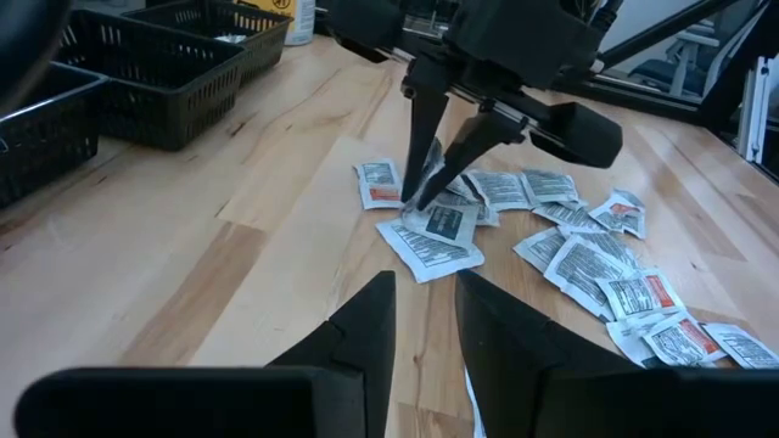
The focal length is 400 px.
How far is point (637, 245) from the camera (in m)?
0.301
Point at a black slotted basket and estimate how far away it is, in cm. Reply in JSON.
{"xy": [50, 128], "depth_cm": 21.2}
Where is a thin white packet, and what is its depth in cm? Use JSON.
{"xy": [642, 296], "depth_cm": 24.5}
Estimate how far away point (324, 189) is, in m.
0.284
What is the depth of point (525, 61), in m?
0.184
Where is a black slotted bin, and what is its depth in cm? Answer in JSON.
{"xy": [172, 68], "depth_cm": 34.2}
